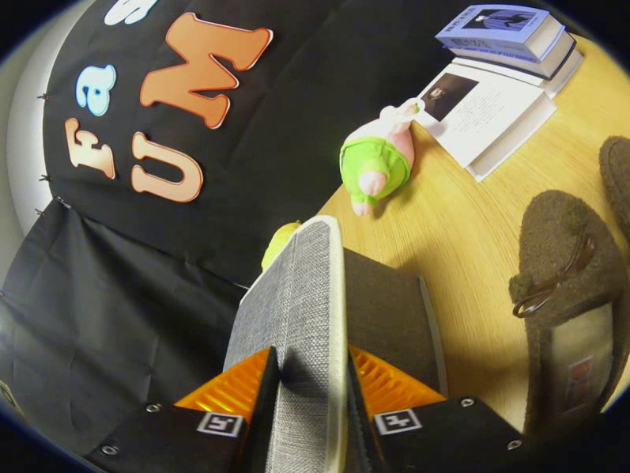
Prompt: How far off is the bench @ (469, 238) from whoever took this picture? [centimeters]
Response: 25.9 centimeters or so.

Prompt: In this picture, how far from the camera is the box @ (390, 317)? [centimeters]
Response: It's roughly 20.9 centimeters from the lens.

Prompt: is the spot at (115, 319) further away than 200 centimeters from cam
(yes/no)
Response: No

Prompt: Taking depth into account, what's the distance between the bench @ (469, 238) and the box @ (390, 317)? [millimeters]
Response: About 145 millimeters.

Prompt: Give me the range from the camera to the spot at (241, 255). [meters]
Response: I'd estimate 1.106 meters.

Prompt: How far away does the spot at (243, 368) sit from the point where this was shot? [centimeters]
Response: The spot at (243, 368) sits about 11.1 centimeters away.

